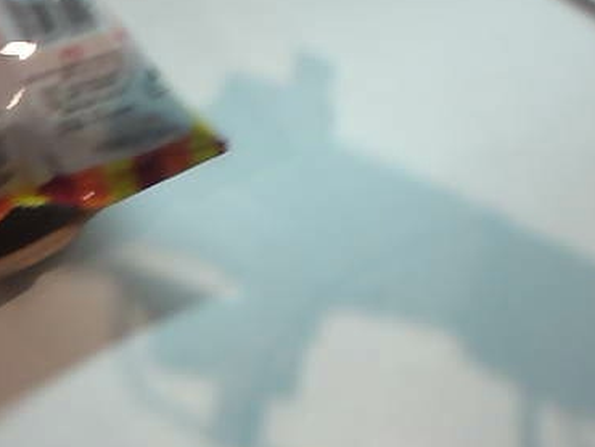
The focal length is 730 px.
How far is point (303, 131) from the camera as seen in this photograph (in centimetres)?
37.4

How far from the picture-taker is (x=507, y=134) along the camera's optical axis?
402 mm

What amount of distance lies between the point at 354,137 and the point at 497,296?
0.107 meters

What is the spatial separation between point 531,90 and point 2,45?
11.65 inches

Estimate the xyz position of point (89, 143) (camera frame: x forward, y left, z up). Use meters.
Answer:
(0.245, 0.071, 0.027)

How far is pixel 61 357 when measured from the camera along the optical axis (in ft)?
0.970

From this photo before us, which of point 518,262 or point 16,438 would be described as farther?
point 518,262

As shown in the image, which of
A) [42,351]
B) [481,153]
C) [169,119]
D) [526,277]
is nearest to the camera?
[169,119]

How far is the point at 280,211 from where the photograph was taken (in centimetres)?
35.0

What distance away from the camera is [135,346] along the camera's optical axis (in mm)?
305

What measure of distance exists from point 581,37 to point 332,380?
269 mm

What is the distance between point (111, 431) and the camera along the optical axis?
0.287 m

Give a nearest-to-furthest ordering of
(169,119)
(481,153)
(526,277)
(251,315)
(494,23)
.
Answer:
(169,119) → (251,315) → (526,277) → (481,153) → (494,23)

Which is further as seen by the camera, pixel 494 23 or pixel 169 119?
pixel 494 23

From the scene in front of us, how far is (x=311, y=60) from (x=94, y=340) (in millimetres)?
190

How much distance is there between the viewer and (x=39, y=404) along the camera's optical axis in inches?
11.25

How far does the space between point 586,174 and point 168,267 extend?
0.231 m

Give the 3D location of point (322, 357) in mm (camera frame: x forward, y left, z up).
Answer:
(321, -11, -59)

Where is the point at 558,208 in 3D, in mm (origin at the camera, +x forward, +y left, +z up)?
(387, -136, 8)

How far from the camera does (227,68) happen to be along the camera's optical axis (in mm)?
382

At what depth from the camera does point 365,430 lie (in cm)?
31.1

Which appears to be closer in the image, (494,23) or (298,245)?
(298,245)

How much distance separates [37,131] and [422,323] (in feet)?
0.633
